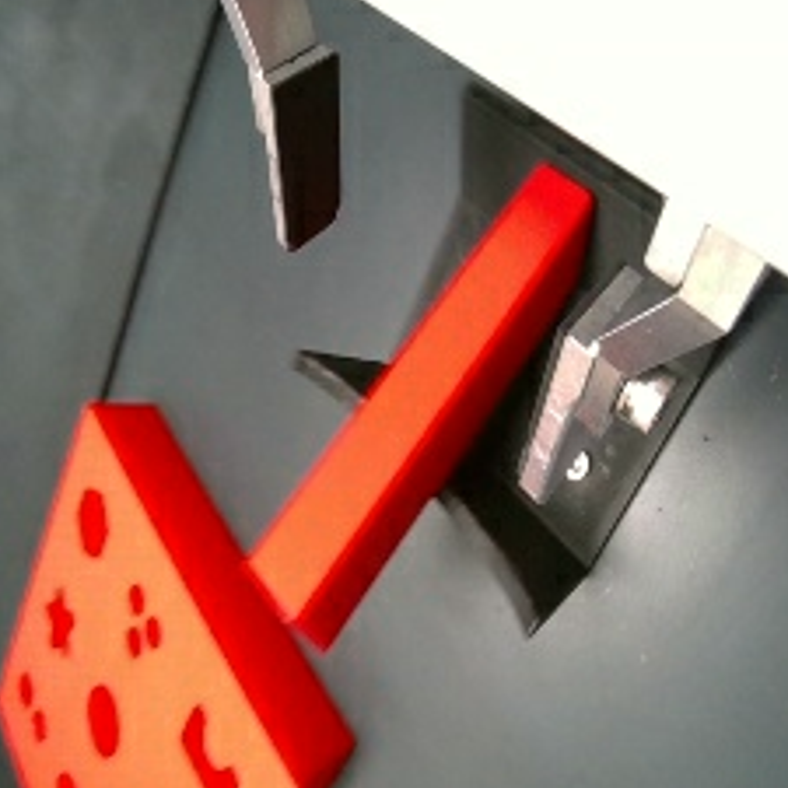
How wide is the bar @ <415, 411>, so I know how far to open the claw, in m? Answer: approx. 0.039 metres
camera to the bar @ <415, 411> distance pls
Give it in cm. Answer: approx. 17.6 centimetres
